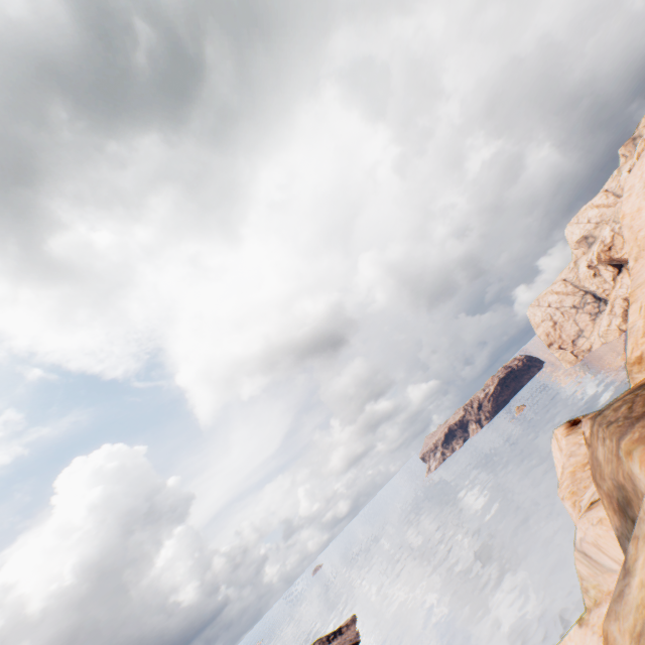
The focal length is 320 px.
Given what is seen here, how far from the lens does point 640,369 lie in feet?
41.5

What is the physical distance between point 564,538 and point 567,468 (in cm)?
4681

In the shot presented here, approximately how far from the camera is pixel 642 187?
14.3 meters

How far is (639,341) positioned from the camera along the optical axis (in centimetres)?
1287

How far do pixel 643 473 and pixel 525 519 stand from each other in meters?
77.8

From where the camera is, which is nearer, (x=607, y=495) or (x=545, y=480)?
(x=607, y=495)

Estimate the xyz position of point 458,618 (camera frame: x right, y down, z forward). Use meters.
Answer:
(24.00, 52.37, 57.09)

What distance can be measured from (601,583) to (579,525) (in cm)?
174

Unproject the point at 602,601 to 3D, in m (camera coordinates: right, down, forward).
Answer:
(9.45, 9.42, 10.90)

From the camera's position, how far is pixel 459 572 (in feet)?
230

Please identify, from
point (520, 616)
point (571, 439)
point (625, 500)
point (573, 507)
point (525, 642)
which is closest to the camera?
point (625, 500)

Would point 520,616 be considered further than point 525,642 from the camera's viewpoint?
Yes

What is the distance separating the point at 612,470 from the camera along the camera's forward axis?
7.43 meters

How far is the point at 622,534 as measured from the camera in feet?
24.2

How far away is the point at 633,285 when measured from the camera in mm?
13984

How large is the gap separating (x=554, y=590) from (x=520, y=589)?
7610 mm

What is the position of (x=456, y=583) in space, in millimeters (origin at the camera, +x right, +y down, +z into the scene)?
(28053, 54729, 67750)

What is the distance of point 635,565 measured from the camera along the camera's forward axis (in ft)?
17.7

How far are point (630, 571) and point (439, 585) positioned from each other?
89617 millimetres

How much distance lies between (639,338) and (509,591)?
5990 centimetres

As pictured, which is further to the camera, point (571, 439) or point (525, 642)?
point (525, 642)

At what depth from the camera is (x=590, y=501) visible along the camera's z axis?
13227 mm

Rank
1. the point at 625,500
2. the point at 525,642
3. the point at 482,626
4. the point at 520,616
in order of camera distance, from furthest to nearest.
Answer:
the point at 482,626, the point at 520,616, the point at 525,642, the point at 625,500
